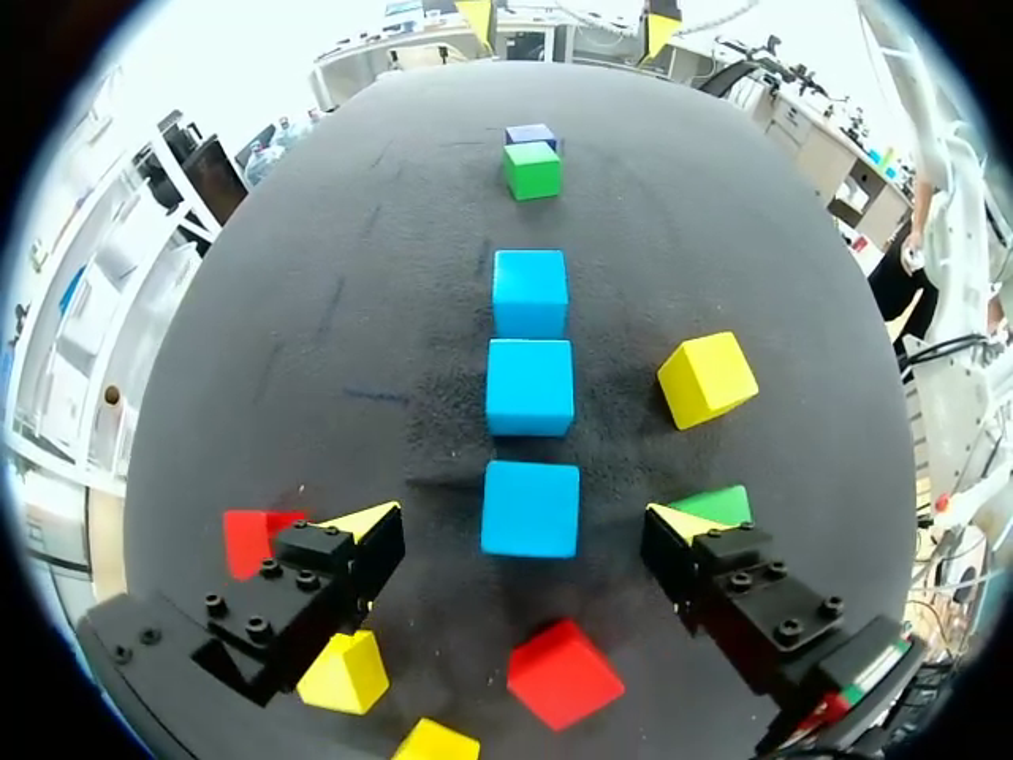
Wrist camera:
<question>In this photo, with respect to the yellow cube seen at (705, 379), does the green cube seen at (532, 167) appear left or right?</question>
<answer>left</answer>
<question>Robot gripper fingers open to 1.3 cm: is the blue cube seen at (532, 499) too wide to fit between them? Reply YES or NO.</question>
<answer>YES</answer>
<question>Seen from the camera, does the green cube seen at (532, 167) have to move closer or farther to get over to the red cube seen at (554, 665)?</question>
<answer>closer</answer>
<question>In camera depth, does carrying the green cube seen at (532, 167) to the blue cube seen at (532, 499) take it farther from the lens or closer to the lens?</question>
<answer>closer</answer>
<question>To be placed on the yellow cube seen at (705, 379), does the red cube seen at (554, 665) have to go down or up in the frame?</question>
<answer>up</answer>
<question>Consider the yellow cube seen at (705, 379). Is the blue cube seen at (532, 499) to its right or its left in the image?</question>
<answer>left</answer>
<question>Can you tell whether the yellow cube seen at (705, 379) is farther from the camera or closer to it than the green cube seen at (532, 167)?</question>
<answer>closer</answer>
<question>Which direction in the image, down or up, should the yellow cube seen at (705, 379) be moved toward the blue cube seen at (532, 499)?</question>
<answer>down</answer>
